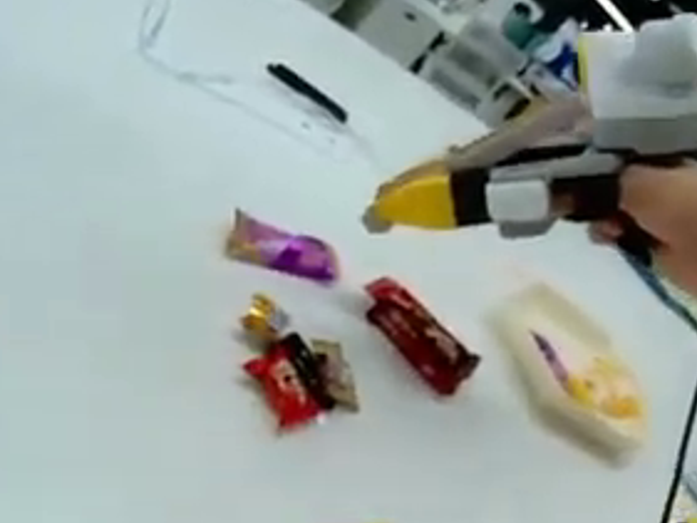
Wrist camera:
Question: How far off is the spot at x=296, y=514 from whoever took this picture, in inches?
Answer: 9.1 in

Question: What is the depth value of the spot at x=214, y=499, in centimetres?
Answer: 21.4 cm

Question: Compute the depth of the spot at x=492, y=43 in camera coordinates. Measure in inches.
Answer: 113.5 in

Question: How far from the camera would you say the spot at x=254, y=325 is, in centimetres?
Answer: 29.4 cm

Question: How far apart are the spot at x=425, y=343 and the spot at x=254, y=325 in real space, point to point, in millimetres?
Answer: 131 mm

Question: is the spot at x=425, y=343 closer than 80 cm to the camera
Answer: yes

